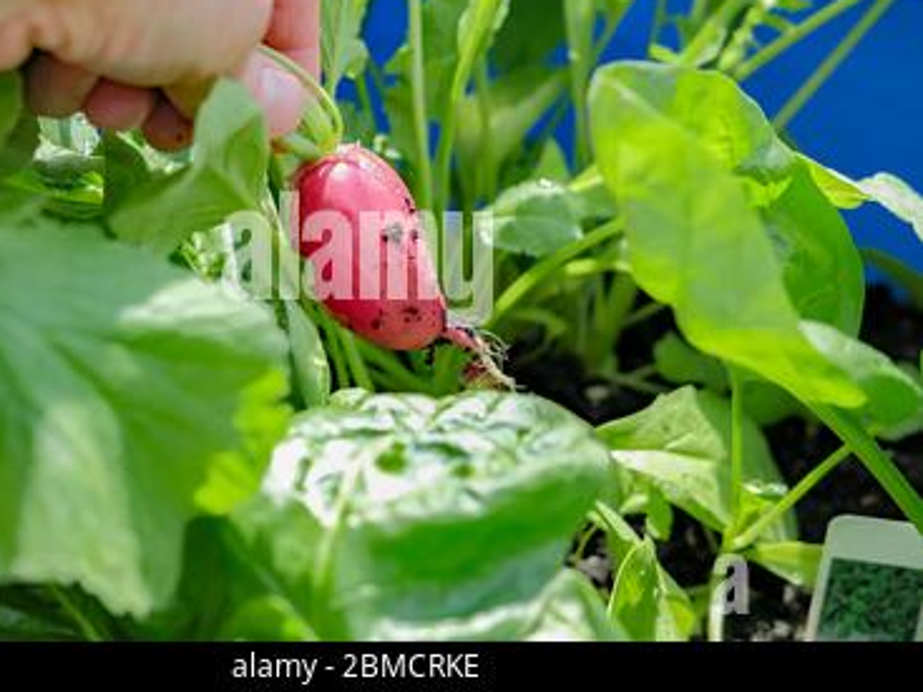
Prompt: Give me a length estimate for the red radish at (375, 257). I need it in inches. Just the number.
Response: 2.6

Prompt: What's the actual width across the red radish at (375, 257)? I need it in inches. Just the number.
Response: 1.1

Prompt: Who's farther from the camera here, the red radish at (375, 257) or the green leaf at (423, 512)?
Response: red radish

